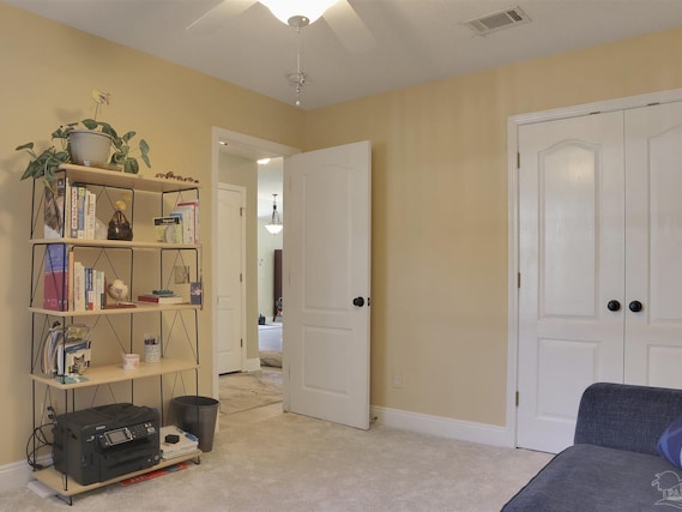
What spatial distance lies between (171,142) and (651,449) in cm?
312

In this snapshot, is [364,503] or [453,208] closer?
[364,503]

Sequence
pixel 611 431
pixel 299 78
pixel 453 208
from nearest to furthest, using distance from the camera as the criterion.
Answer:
pixel 611 431, pixel 299 78, pixel 453 208

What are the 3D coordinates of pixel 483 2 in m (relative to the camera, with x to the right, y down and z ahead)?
(0.73, -1.29, 2.73)

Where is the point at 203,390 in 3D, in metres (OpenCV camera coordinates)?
(-0.97, 0.94, 3.74)

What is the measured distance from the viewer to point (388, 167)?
411cm

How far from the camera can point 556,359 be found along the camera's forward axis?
3.39 m

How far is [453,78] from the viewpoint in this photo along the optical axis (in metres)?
3.80

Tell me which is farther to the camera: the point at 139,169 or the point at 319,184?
the point at 319,184

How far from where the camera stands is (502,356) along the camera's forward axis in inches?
141

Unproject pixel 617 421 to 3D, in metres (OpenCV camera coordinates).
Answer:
(1.07, 0.64, 2.07)

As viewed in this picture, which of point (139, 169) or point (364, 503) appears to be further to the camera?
point (139, 169)

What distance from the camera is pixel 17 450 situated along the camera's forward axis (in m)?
2.79

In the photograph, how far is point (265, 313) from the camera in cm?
1205

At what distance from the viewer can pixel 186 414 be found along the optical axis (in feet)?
11.0

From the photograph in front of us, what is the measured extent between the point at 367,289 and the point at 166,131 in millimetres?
1777

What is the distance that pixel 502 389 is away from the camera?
359cm

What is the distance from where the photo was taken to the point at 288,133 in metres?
4.44

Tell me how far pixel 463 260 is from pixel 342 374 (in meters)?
1.26

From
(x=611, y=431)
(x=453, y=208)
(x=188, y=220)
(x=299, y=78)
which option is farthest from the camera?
(x=453, y=208)

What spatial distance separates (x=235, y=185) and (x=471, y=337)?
339cm

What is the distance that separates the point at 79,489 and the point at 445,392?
2.37 m

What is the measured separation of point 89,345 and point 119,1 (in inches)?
70.5
